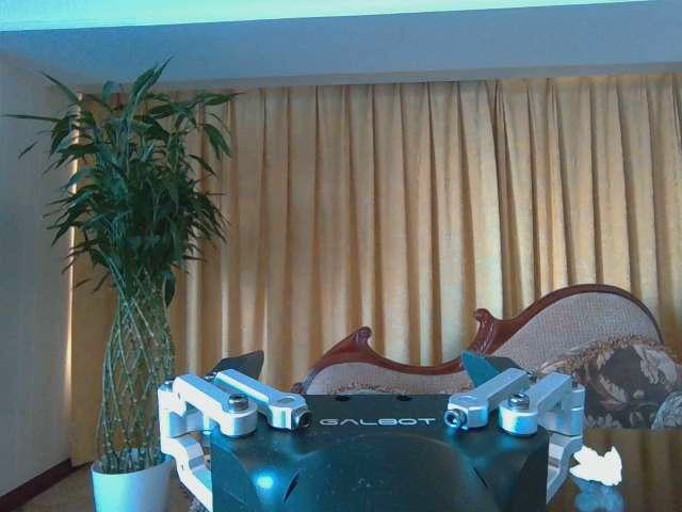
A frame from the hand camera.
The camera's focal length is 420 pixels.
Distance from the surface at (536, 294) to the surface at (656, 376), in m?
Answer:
0.92 m.
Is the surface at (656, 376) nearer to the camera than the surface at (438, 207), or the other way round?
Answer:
The surface at (656, 376).
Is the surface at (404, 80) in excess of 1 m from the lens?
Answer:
Yes.
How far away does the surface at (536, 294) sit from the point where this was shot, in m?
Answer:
2.51 m.
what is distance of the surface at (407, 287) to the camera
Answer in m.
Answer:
2.53 m.
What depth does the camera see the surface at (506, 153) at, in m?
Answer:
2.58 m.
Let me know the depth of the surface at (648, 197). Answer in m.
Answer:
2.52 m.
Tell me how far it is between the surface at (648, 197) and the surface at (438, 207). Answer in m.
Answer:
1.27 m.
